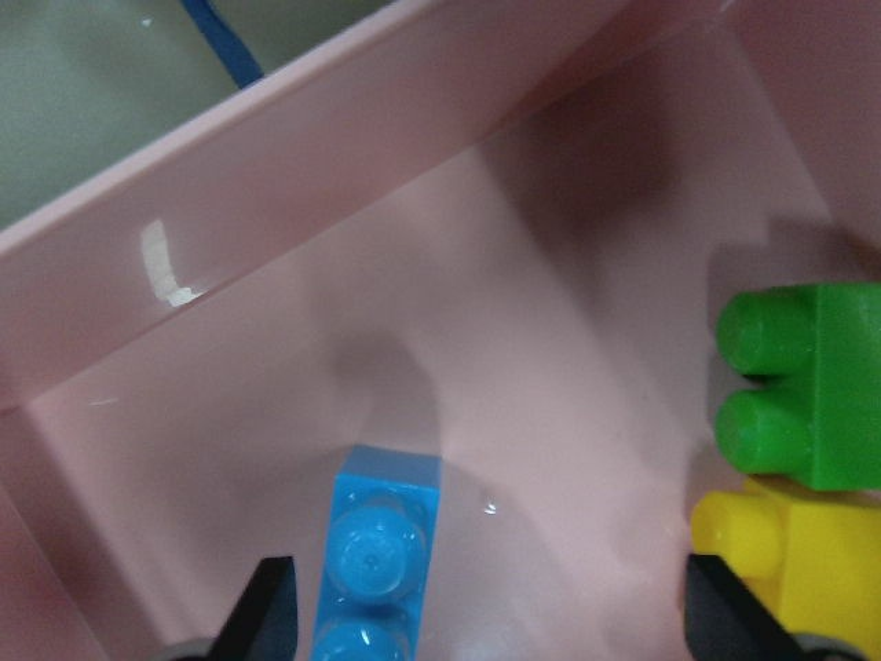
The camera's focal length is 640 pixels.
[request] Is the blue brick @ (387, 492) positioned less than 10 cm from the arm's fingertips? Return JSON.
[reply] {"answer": true}
